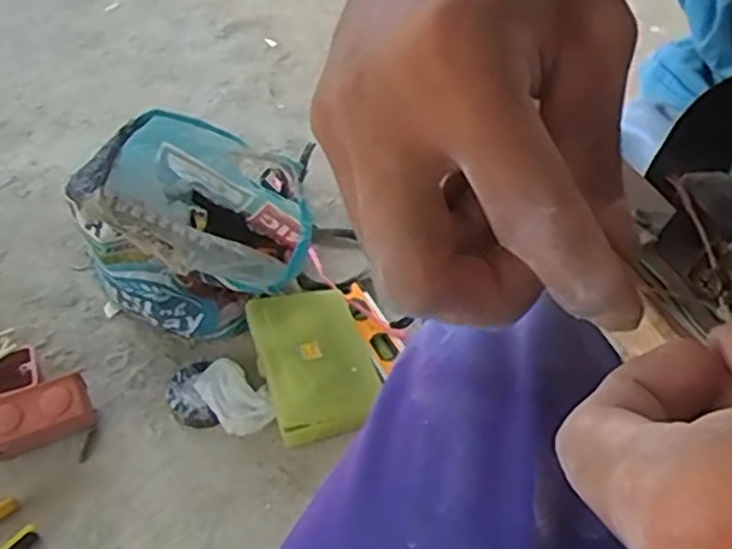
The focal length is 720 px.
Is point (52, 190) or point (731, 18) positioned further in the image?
point (52, 190)

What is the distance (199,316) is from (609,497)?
0.71 m

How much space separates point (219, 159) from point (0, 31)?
34.35 inches

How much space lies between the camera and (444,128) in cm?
15.5

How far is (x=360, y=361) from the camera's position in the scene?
758 millimetres

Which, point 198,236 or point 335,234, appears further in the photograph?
point 335,234

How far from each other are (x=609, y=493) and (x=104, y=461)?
2.275 feet

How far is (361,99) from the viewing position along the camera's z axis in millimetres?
165

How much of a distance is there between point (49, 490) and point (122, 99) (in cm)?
70.1

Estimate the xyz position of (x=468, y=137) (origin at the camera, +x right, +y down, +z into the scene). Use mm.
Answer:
(22, -29, 154)

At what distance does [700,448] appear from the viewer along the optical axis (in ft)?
0.35

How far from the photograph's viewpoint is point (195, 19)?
4.587 ft

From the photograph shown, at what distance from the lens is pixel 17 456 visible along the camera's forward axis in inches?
27.94

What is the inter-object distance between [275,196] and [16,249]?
424mm

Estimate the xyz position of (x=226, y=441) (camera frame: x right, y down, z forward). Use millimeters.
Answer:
(-142, 170, 739)

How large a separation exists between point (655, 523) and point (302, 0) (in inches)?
60.08

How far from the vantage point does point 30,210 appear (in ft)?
3.26

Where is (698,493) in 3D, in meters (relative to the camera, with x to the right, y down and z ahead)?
(0.046, 0.030, 0.101)

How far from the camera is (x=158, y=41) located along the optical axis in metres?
1.34

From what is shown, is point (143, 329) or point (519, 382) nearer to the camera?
point (519, 382)

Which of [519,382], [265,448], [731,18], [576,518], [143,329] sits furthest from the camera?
[143,329]

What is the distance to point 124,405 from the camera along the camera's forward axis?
77.0 cm

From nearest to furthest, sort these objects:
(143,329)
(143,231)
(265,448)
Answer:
1. (143,231)
2. (265,448)
3. (143,329)
